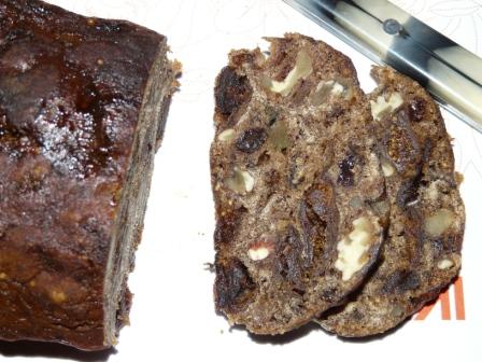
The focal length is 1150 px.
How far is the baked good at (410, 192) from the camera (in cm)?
46.5
